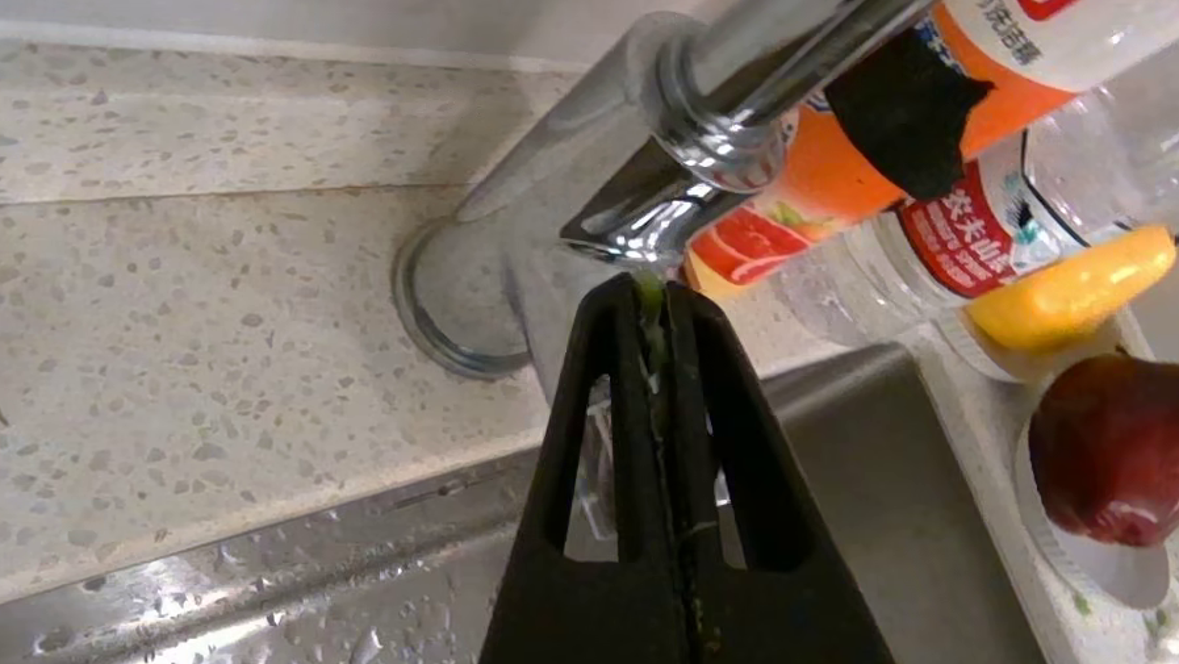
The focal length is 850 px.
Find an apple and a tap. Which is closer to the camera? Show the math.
Apple: pixel (1124, 429), depth: about 36.6 cm
Tap: pixel (651, 149), depth: about 17.3 cm
Comparison: 17.3 < 36.6
Answer: tap
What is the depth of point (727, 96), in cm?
16.7
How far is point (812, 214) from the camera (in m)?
0.256
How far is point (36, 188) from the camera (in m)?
0.183
